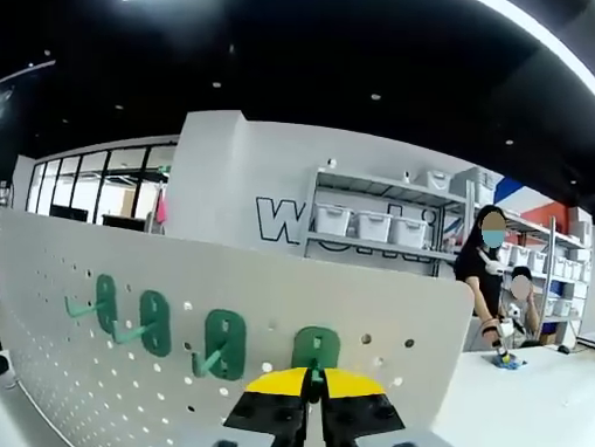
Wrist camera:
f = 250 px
Prompt: depth from camera for the spot at <458, 141>
Response: 8 ft

Prompt: Assess if the shelving rack at <391, 240> is at a larger distance from the camera than the spot at <270, 363>. Answer yes or no.
Response: yes

Prompt: I'm wondering how far the spot at <145, 194> is from the shelving rack at <391, 240>.
Response: 12 ft

Prompt: Depth reading at the spot at <145, 194>?
Response: 11 ft

Prompt: How far does the camera sit from the spot at <463, 179>?
Response: 7 ft

Prompt: Am I right that the spot at <251, 121> is closer to the camera than the spot at <362, 235>, or not? Answer yes or no.
Response: no

